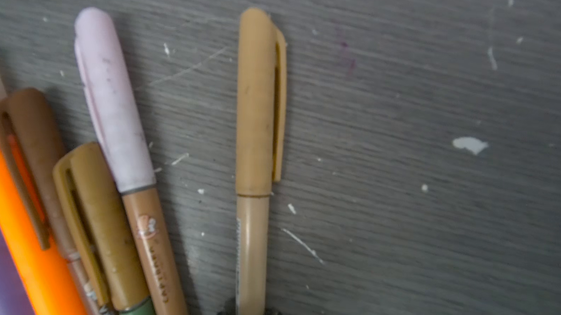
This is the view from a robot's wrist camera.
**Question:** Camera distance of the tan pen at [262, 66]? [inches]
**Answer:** approximately 3.1 inches

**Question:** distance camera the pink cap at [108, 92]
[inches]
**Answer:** approximately 3.2 inches

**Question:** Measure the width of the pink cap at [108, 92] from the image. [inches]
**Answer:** approximately 0.6 inches

